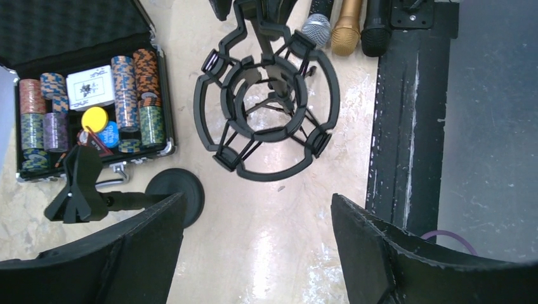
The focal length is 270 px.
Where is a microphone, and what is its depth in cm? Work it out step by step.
Position in the image: (316, 26)
Edge pixels: (305, 21), (330, 24)
Size in pixels = √((330 − 305)² + (24 − 21)²) = 25 px
Physical size ≈ 4.1 cm
Distance = focal length × physical size / size in pixels = 270 × 4.1 / 25 = 44.3 cm
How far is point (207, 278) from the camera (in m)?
0.462
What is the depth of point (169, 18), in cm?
53.9
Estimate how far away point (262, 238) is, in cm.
46.0
